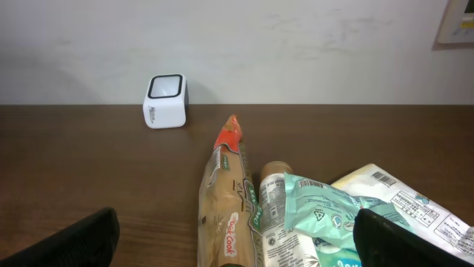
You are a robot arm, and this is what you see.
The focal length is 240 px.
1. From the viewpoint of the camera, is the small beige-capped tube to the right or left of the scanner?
Right
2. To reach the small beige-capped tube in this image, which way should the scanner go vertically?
Down
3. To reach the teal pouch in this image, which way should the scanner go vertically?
Down
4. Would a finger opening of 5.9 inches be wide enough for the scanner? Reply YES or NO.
YES
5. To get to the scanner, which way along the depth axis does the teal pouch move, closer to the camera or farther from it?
Farther
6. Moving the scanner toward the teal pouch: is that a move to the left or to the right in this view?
Right
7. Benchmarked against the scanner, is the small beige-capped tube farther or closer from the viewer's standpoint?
Closer
